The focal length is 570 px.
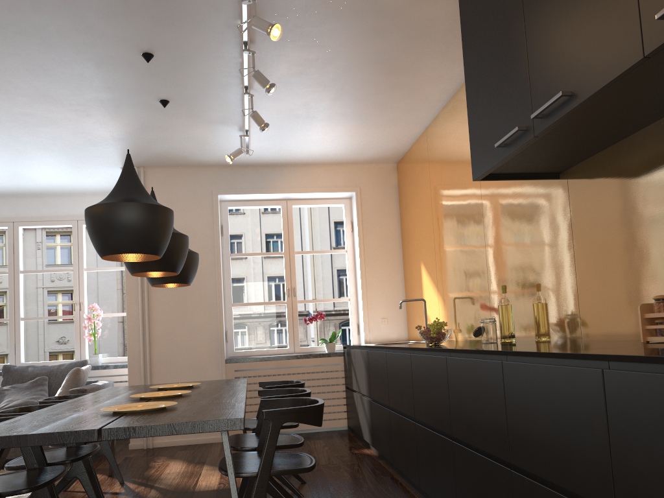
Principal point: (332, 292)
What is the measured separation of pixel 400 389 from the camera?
12.1 feet

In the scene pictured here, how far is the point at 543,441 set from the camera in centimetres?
188

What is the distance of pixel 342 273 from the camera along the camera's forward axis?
54431 mm

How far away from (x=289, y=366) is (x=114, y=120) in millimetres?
2790

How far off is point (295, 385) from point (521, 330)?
1.52 meters

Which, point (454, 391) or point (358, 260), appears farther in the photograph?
point (358, 260)

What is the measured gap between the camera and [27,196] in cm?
653

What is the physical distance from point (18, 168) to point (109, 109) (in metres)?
1.89

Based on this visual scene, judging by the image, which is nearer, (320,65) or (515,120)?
(515,120)

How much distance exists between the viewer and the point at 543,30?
2204 mm

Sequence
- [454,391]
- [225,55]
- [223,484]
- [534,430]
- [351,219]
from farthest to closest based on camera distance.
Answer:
1. [351,219]
2. [223,484]
3. [225,55]
4. [454,391]
5. [534,430]

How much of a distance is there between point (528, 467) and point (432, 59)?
2849 mm

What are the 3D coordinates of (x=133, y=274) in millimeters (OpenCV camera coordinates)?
(-1209, -107, 3499)

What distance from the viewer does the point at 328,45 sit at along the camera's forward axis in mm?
3577

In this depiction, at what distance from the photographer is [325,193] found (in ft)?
19.9

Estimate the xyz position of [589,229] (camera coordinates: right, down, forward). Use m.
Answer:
(1.24, -0.30, 2.77)

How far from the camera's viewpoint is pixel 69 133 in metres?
4.78

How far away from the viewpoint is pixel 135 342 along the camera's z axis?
5.65 m

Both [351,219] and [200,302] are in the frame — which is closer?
[200,302]

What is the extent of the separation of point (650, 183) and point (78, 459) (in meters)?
3.06

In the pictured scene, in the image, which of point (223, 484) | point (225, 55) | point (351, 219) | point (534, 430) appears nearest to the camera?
point (534, 430)

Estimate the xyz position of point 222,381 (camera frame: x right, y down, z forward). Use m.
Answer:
(-0.85, 0.69, 4.45)

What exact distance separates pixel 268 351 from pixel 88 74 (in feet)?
10.5
